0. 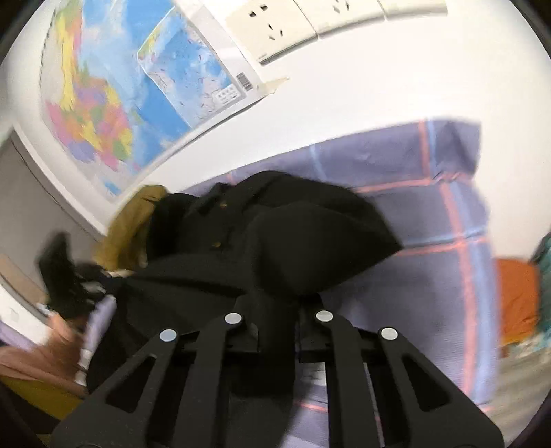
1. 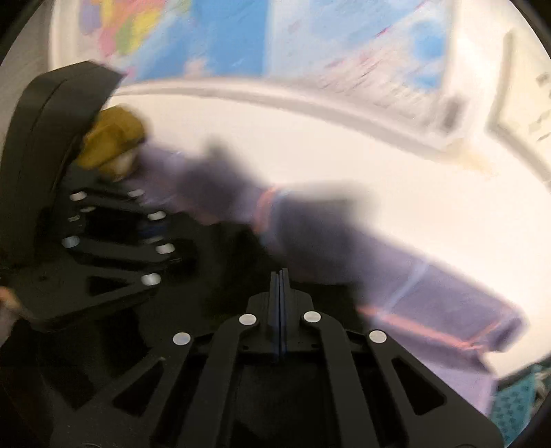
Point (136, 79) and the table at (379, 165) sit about 34 cm from each other.
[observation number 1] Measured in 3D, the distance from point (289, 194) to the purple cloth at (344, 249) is 8 cm.
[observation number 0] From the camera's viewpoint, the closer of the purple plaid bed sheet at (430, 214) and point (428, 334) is point (428, 334).
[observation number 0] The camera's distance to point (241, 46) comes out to 19 cm.
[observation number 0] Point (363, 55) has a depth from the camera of 17 cm.
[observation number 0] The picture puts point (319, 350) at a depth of 7 cm.
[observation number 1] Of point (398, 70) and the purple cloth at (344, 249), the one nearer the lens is point (398, 70).
